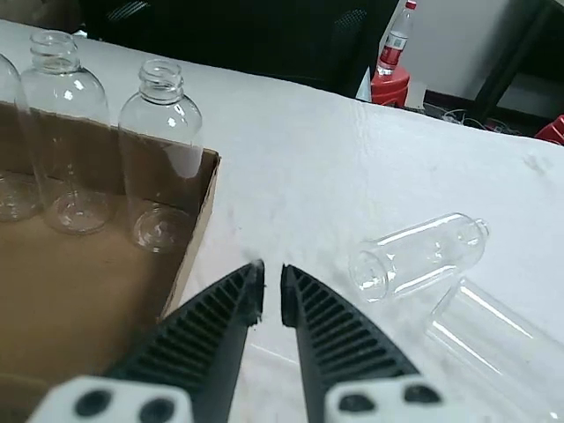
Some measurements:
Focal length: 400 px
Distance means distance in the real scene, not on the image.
I want to know how far the point at 545,337 is from the point at 468,35.
Answer:
84.2 in
Estimate the camera's range to the point at 470,356.
Answer:
9.6 in
how much farther is the red-capped bottle @ 397,40 compared to the point at 86,405
Answer:
51.5 in
